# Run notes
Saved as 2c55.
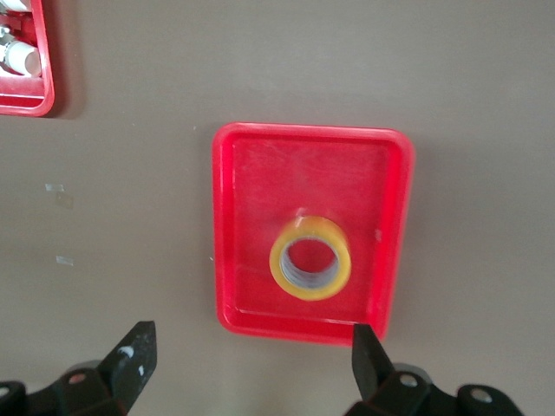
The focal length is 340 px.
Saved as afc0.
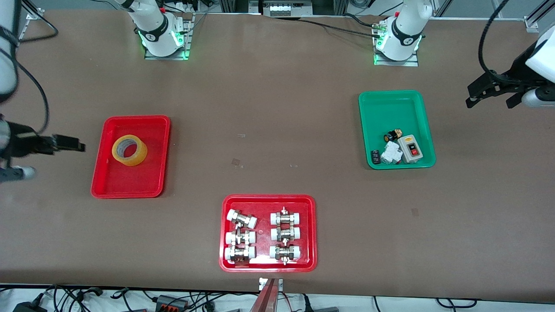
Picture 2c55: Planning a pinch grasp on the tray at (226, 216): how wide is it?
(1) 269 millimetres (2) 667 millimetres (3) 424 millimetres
1
